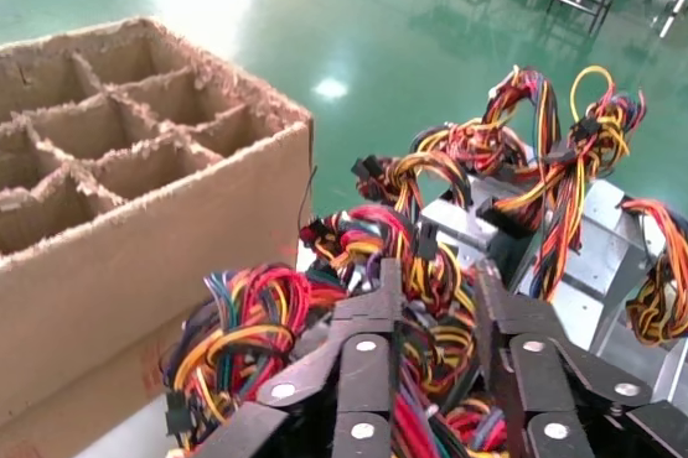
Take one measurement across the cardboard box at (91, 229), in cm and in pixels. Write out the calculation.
Actual size: about 41.8 cm
Edge pixels: (91, 30), (91, 441)
Apparent size = 441 - 30 = 411 px
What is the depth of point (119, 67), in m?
0.591
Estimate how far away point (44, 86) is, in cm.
54.2
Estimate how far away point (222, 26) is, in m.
2.745
